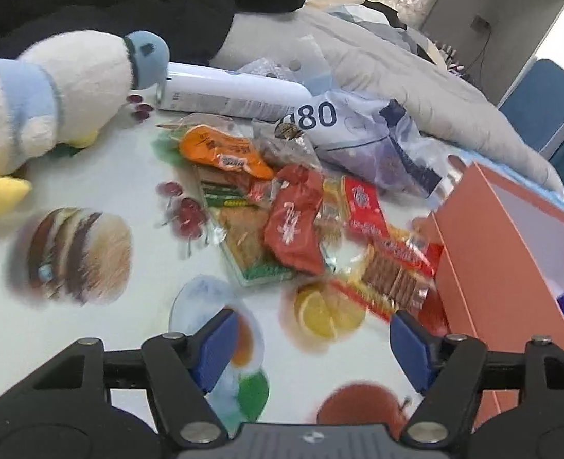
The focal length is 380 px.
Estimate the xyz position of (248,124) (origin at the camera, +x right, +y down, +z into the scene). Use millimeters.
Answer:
(-46, -137, 495)

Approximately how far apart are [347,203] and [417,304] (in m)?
0.142

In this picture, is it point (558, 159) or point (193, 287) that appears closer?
point (193, 287)

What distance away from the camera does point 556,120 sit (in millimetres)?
1431

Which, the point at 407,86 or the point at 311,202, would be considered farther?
the point at 407,86

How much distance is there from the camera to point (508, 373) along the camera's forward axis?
0.084 meters

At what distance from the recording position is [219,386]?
9.33 inches

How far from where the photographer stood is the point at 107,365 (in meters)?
0.087

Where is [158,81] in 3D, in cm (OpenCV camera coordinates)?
(-13.6, -15.9, 38.1)

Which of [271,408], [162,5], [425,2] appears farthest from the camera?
[425,2]

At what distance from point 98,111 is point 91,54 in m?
0.053

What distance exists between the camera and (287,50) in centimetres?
56.9

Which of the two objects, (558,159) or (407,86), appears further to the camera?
(558,159)

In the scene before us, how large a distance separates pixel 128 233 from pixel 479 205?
0.346 m

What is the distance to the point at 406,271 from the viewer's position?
1.315ft

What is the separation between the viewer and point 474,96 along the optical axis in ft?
3.349

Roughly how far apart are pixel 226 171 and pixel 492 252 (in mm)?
279

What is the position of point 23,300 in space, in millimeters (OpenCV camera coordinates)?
(-179, 48, 220)

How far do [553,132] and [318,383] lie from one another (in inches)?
70.98

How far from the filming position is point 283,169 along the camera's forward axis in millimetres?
406

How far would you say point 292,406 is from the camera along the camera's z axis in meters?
0.245

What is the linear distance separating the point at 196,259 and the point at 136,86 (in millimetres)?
194

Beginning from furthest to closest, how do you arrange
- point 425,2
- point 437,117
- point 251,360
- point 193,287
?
1. point 425,2
2. point 437,117
3. point 193,287
4. point 251,360
